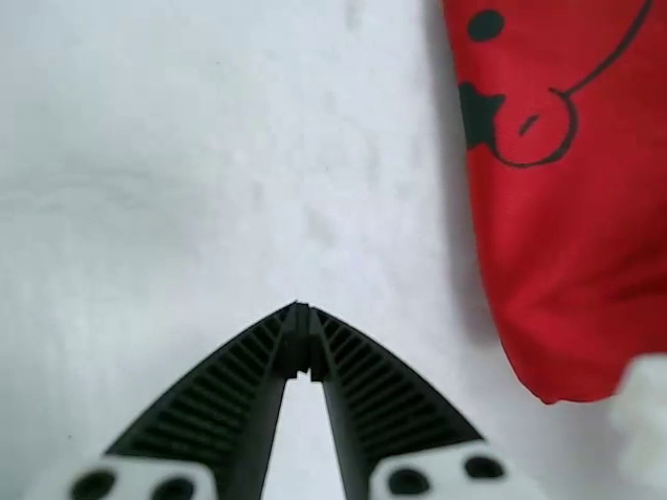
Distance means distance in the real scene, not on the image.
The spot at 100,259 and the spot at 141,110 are 5.9 cm apart.
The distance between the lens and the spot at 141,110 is 17.2 cm.
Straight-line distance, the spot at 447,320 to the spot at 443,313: 0.3 cm.
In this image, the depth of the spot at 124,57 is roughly 16.9 cm.
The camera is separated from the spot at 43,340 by 18.9 cm.
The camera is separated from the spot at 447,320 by 18.8 cm.
